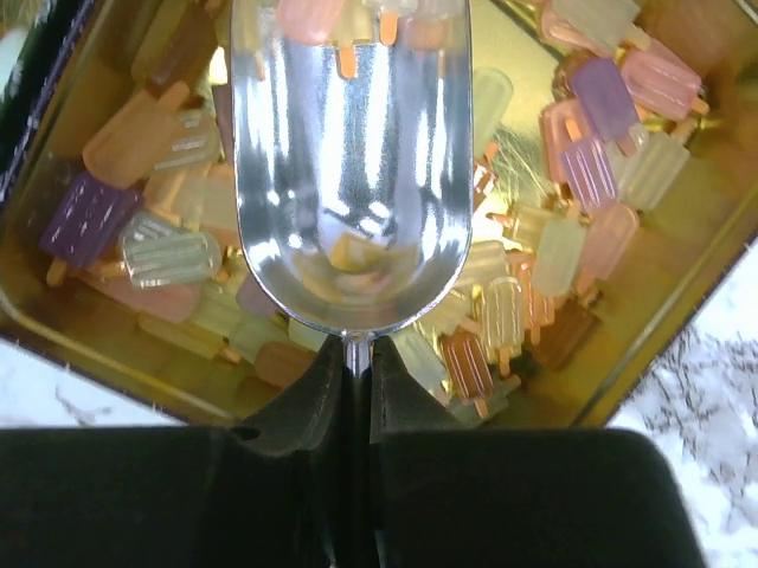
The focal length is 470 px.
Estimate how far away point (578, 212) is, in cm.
16.6
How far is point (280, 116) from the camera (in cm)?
11.1
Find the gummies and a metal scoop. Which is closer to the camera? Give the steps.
Gummies: at (591, 153), depth: about 16.0 cm
Metal scoop: at (351, 153), depth: about 11.2 cm
Depths: 11.2 < 16.0
Closer to the camera: metal scoop
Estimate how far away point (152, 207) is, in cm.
14.3
